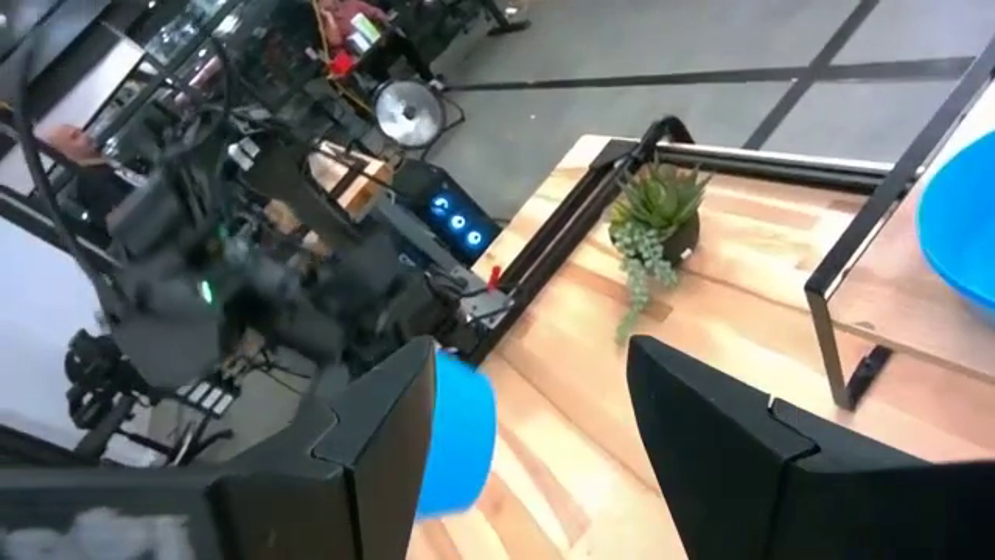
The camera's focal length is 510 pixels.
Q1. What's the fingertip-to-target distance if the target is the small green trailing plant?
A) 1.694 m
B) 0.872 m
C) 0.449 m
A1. C)

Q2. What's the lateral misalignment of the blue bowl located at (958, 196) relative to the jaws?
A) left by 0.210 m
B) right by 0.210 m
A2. B)

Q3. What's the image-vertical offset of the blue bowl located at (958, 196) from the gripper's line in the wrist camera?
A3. Up by 0.008 m.

